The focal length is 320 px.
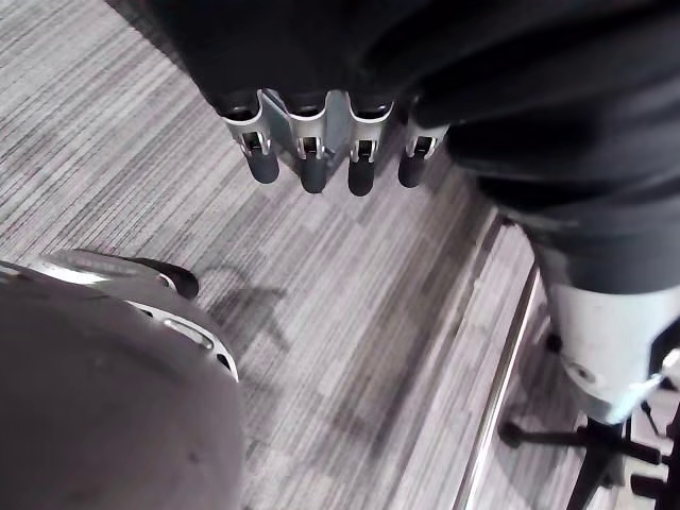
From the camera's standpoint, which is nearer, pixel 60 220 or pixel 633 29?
pixel 633 29

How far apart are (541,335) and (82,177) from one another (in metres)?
1.10

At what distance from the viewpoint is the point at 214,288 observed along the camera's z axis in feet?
1.78

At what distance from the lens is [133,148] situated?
50.6 centimetres

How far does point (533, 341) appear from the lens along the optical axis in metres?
0.92

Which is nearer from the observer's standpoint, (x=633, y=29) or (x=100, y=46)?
(x=633, y=29)

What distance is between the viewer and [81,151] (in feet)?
1.56

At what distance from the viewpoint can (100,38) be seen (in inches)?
19.50

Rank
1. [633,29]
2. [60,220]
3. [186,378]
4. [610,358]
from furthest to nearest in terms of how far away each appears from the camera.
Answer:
1. [60,220]
2. [186,378]
3. [610,358]
4. [633,29]

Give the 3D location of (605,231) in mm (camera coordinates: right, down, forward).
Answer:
(56, -7, 71)

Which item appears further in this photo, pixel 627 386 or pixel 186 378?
pixel 186 378

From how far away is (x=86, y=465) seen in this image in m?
0.10

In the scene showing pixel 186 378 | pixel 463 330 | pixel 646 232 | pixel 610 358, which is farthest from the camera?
pixel 463 330

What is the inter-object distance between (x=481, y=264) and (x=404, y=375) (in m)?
0.36

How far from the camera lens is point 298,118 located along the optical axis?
12.1cm

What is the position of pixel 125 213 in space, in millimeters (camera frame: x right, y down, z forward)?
(-343, -78, 495)

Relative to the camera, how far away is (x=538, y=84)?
2.12 inches

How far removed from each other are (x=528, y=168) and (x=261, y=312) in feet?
1.81

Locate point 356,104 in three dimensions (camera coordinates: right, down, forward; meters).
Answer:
(0.002, -0.054, 0.109)

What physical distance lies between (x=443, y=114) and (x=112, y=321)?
6.66 inches

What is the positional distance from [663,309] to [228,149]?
23.78 inches

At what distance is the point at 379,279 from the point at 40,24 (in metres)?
0.68

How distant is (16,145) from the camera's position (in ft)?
1.45
